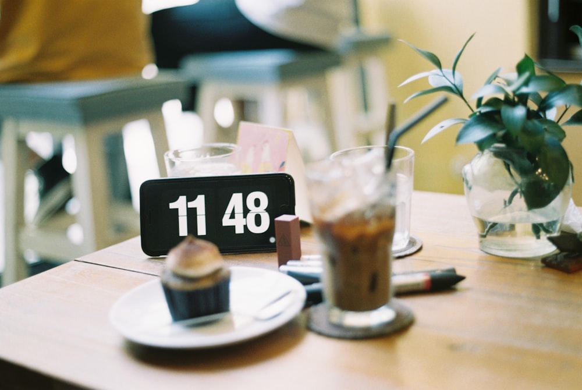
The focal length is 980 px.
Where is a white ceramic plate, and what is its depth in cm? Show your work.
Position in the image: (224, 331)
Edges: (113, 324), (305, 298)
Size in pixels = √((305 − 113)² + (324 − 298)²) = 194 px
Actual size ≈ 16.3 cm
Distance from the camera = focal length × actual size ÷ size in pixels = 980 × 16.3 ÷ 194 = 82.3 cm
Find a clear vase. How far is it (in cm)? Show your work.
Position in the image: (509, 210)
Edges: (465, 166), (552, 251)
Size in pixels = √((552 − 465)² + (251 − 166)²) = 122 px
Actual size ≈ 11.8 cm
Distance from the camera = focal length × actual size ÷ size in pixels = 980 × 11.8 ÷ 122 = 94.8 cm
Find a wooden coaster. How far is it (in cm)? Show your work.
Position in the image: (358, 333)
Edges: (307, 326), (413, 320)
Size in pixels = √((413 − 307)² + (326 − 320)²) = 106 px
Actual size ≈ 8.8 cm
Distance from the camera = focal length × actual size ÷ size in pixels = 980 × 8.8 ÷ 106 = 81.4 cm
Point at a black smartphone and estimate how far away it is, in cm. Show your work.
Position in the image: (214, 211)
Edges: (139, 217), (294, 204)
Size in pixels = √((294 − 139)² + (217 − 204)²) = 156 px
Actual size ≈ 16.1 cm
Distance from the camera = focal length × actual size ÷ size in pixels = 980 × 16.1 ÷ 156 = 101.1 cm
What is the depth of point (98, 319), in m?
0.850
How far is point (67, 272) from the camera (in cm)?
97.2
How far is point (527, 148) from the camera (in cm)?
88.2
